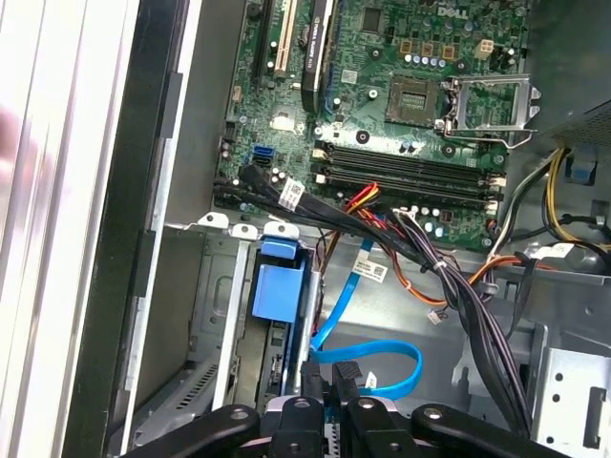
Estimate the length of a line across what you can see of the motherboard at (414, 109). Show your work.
Actual size ~ 24.3 cm
Opposite edges: (235, 76), (522, 130)
Apparent size = sqrt((522 - 235)**2 + (130 - 76)**2) = 292 px
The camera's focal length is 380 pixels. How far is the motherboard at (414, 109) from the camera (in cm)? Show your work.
Depth = focal length * actual size / apparent size = 380 * 24.3 / 292 = 31.6 cm
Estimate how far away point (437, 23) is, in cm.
32.9
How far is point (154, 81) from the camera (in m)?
0.174
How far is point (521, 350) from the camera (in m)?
0.320
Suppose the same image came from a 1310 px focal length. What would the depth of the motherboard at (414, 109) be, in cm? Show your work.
Depth = focal length * actual size / apparent size = 1310 * 24.3 / 292 = 109.0 cm
